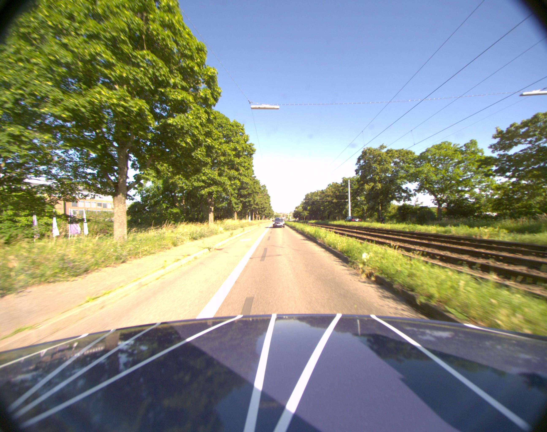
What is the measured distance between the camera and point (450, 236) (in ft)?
36.7

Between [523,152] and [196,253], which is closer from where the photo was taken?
[196,253]

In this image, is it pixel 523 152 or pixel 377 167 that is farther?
pixel 377 167

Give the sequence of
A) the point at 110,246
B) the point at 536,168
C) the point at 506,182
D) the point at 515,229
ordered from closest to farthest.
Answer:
the point at 110,246, the point at 515,229, the point at 536,168, the point at 506,182

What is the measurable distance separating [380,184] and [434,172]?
6.39 meters

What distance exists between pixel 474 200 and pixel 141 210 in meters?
48.6

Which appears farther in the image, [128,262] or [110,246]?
[110,246]

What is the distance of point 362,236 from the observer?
43.6 ft

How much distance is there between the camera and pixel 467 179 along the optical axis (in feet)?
82.4

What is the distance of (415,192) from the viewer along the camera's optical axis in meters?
32.6

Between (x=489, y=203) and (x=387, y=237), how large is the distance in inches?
983

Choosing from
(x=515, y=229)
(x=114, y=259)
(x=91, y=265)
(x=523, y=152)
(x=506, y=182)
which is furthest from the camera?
(x=506, y=182)

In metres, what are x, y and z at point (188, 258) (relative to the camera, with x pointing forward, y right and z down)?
(7.53, -3.39, 1.59)

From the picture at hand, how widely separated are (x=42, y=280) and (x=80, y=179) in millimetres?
10612

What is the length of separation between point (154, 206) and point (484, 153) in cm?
4111

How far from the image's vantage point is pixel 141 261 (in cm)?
715

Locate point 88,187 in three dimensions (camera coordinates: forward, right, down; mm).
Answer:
(9915, -9580, -1574)

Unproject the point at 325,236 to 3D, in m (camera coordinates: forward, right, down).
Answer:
(10.18, 2.69, 0.96)

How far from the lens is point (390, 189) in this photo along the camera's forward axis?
30.1 m

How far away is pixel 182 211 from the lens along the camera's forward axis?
24039mm

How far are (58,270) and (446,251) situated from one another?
11410 mm

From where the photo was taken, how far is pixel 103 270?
5.72 metres

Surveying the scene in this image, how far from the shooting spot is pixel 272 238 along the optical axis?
1458 cm
